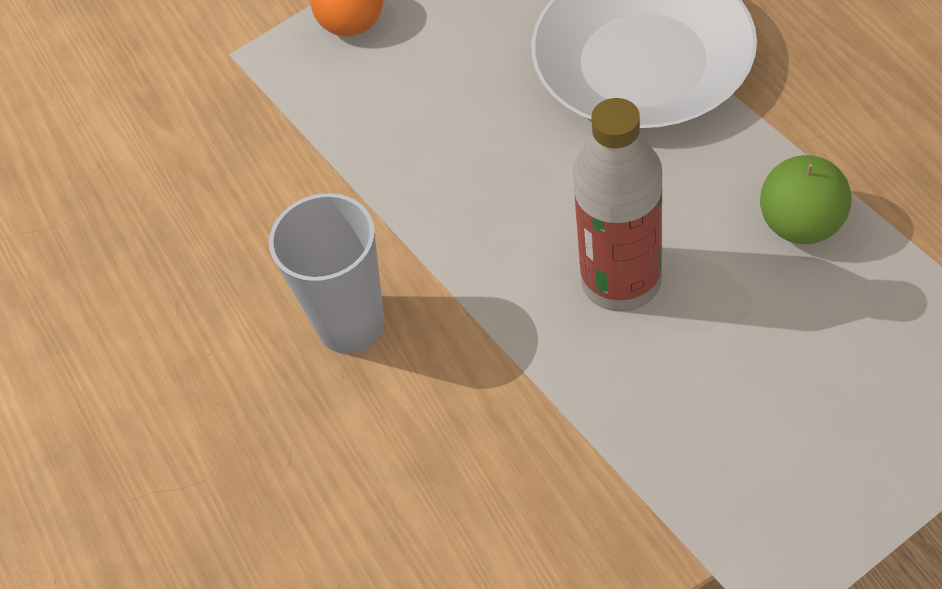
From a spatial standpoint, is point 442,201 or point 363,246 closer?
point 363,246

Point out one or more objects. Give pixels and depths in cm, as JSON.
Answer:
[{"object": "plate", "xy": [645, 54], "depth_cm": 115.9}, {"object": "cup", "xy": [328, 249], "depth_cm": 102.0}]

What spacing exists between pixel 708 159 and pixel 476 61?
8.35 inches

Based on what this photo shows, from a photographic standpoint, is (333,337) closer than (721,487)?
No

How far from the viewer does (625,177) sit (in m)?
0.918

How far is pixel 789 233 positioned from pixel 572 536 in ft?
0.877

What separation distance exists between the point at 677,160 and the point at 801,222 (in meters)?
0.130

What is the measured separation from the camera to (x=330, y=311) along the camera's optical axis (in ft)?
3.220

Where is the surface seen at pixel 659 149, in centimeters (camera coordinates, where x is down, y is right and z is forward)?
(-11.2, 14.5, 111.1)

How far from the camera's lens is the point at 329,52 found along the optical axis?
3.945 ft

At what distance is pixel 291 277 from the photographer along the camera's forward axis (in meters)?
0.949

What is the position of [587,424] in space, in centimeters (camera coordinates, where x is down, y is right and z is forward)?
(8.9, 8.0, 98.8)

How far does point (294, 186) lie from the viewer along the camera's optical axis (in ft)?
3.705

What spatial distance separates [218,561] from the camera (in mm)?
962

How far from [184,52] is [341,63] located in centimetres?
13.8

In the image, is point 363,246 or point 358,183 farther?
point 358,183

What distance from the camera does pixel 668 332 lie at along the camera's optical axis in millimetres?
1021

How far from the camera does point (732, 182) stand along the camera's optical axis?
1.086 metres
